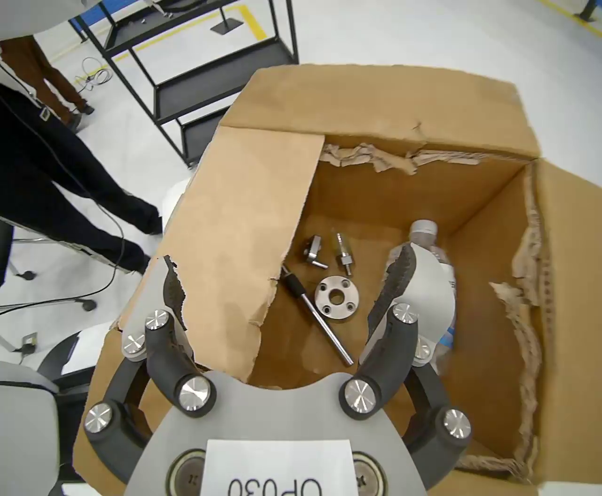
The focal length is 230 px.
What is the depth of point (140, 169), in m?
1.402
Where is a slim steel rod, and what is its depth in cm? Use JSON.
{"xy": [320, 320], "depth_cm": 29.3}
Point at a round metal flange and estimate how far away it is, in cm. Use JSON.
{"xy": [336, 298], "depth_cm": 31.0}
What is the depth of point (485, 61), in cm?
130.0
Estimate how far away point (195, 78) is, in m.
1.111
